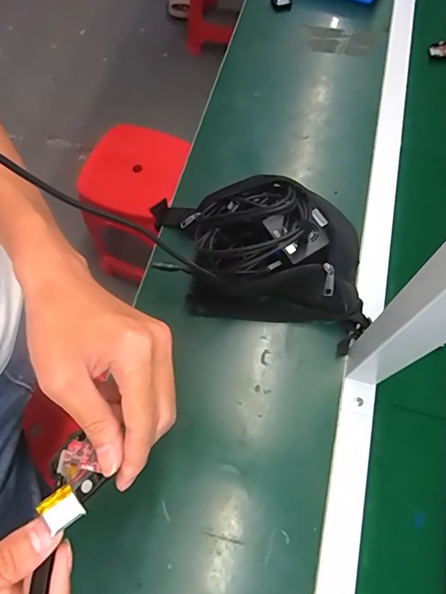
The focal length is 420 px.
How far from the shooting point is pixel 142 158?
1.04 metres

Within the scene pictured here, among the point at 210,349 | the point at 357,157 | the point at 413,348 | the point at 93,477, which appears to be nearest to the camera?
the point at 93,477

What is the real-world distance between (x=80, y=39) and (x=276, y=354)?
181.4 cm

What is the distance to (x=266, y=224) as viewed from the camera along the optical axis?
0.52 m

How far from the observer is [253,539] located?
496 millimetres

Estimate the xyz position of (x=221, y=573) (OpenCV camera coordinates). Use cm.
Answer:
(0.0, 29.8, 48.4)

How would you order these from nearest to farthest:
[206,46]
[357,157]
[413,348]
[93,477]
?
[93,477] → [413,348] → [357,157] → [206,46]

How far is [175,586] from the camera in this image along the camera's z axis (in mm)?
481

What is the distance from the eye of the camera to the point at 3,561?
23.5cm

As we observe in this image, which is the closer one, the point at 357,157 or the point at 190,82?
the point at 357,157

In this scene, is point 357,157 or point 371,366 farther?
point 357,157

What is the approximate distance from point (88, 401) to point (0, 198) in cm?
16.5

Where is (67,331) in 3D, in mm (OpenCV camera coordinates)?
(-92, 20, 259)

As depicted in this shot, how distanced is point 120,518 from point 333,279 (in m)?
0.37

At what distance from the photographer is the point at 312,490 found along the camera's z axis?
19.85 inches

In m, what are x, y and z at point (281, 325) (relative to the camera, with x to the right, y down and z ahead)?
(0.080, 0.038, 0.580)

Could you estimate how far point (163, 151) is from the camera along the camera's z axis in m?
1.03

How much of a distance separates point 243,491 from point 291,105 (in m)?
0.61

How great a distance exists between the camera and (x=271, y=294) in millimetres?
563

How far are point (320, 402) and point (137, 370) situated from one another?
1.145 ft

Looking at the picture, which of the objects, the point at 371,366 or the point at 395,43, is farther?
the point at 395,43

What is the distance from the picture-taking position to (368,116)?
2.288 ft

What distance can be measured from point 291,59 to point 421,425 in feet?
2.14
